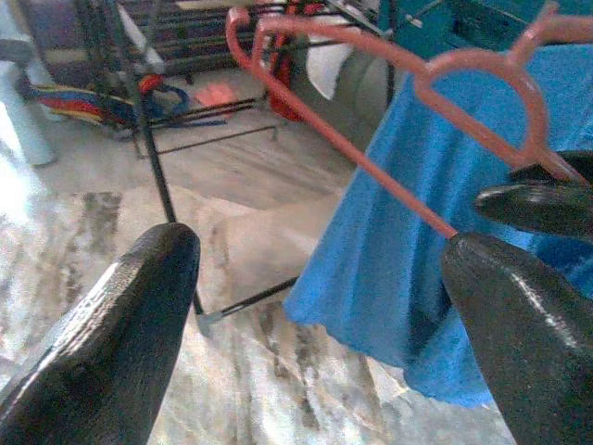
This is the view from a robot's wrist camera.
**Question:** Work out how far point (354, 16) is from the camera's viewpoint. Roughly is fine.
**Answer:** about 85 centimetres

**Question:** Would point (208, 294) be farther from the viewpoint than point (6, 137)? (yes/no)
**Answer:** no

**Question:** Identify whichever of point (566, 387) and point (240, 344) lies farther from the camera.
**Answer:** point (240, 344)

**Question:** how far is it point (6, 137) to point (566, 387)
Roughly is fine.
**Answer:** about 155 centimetres

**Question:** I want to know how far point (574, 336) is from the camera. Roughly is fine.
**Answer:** about 6 centimetres

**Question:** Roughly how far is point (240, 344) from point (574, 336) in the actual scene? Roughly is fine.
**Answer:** about 85 centimetres

